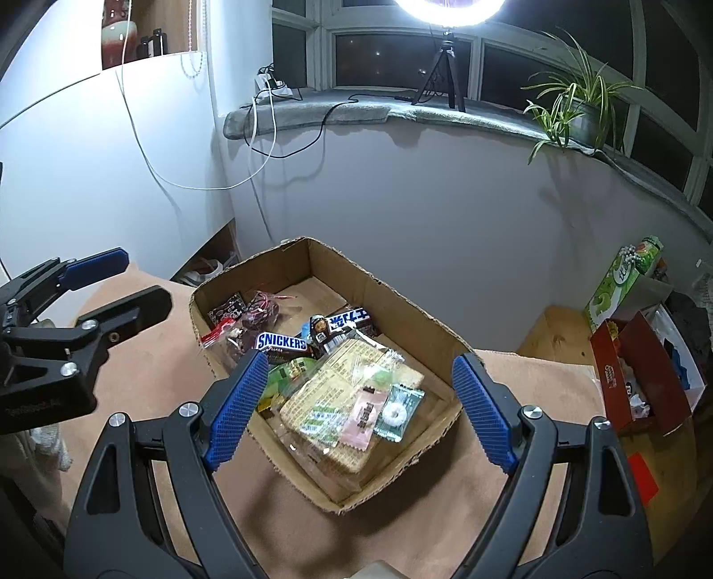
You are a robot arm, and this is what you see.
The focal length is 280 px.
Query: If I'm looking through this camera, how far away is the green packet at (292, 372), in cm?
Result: 23.2cm
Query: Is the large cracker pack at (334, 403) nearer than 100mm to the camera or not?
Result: nope
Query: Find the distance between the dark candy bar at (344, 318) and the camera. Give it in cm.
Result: 27.3cm
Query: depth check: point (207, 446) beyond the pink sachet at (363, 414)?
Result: nope
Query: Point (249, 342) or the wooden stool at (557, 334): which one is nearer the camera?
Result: point (249, 342)
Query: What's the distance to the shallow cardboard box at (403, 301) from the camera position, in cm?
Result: 25.4cm
